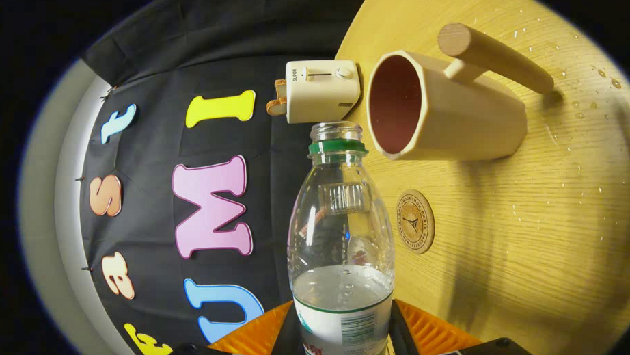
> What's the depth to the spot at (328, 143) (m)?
0.112 m
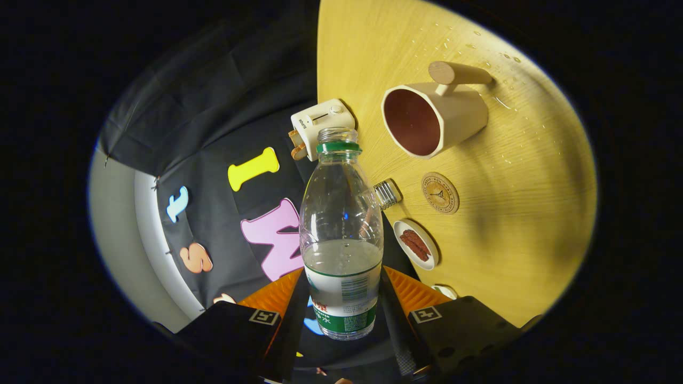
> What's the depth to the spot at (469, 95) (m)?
0.113 m
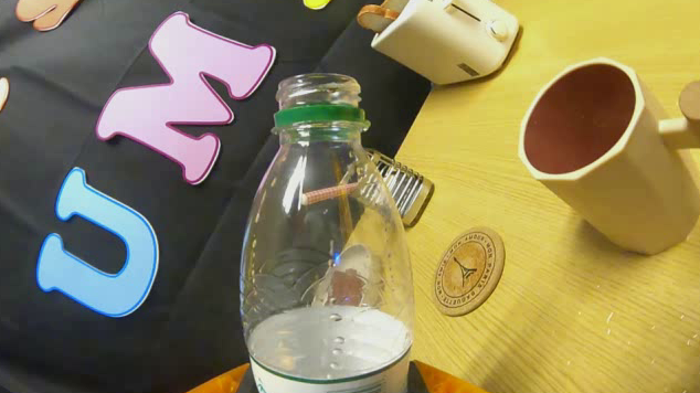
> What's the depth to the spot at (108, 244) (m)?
0.605 m
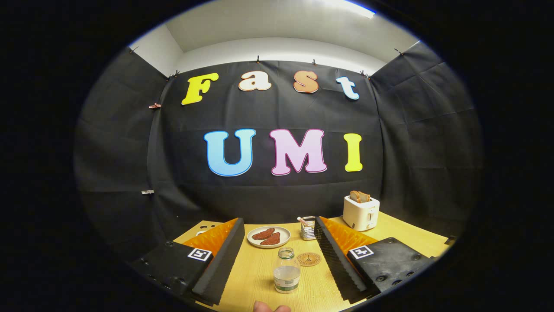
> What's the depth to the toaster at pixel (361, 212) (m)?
0.507 m
